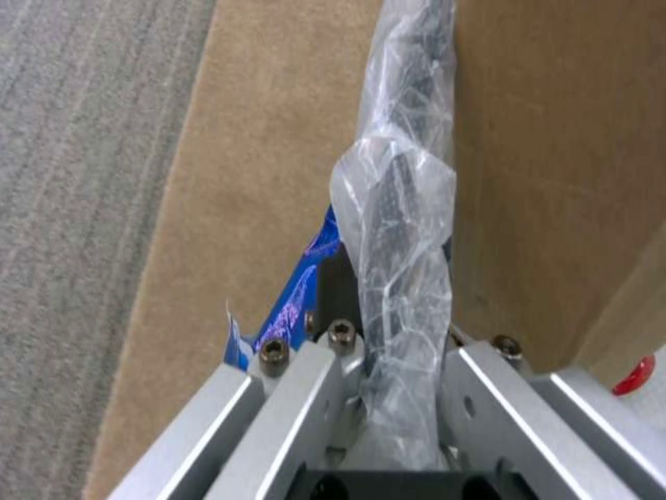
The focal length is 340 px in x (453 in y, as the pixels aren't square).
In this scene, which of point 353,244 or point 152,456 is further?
point 353,244

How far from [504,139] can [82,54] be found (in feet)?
2.153

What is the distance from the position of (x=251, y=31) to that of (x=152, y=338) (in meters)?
0.417

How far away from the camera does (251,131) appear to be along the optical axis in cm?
51.8

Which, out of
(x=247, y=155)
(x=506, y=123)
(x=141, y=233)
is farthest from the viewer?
(x=247, y=155)

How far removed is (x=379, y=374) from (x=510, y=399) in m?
0.035

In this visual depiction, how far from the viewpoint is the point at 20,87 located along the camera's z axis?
1.630ft

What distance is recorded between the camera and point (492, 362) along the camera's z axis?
8.4cm

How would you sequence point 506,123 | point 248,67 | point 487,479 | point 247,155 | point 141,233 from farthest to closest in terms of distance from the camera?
point 248,67 → point 247,155 → point 141,233 → point 506,123 → point 487,479

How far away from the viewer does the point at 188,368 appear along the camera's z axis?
1.289 ft

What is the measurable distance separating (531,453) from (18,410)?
1.611 ft

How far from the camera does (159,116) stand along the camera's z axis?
515 mm

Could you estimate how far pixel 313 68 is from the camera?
1.898 ft

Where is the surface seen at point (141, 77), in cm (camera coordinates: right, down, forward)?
(-30.3, -20.9, 53.4)

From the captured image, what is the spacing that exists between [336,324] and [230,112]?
48.6 cm

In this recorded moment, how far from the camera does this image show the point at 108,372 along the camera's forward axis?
0.386m

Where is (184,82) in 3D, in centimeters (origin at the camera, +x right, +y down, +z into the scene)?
(-23.8, -20.5, 54.2)

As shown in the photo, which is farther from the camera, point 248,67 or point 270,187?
point 248,67

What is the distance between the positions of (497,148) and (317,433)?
3.26 inches

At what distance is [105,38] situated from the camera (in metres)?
0.549

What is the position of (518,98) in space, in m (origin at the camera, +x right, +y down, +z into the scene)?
(0.052, -0.032, 0.093)

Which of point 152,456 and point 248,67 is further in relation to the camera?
point 248,67

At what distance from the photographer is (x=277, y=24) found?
1.976 feet
